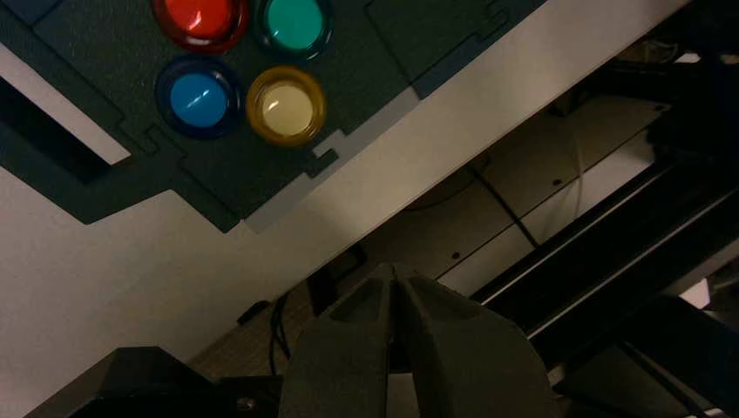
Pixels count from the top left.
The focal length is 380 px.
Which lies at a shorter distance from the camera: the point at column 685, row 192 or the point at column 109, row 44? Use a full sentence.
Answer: Checking the point at column 685, row 192 against the point at column 109, row 44, the one with less depth is the point at column 109, row 44.
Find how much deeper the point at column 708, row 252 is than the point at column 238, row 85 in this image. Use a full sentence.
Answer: How much farther the point at column 708, row 252 is than the point at column 238, row 85 from the camera: 0.113 m.
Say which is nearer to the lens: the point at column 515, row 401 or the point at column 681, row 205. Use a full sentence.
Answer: Of the point at column 515, row 401 and the point at column 681, row 205, the shallower in depth is the point at column 515, row 401.
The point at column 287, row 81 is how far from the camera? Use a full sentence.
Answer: The distance from the camera to the point at column 287, row 81 comes out to 0.151 m.
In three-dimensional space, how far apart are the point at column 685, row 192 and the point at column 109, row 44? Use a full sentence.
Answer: The distance separating the point at column 685, row 192 and the point at column 109, row 44 is roughly 0.383 m.
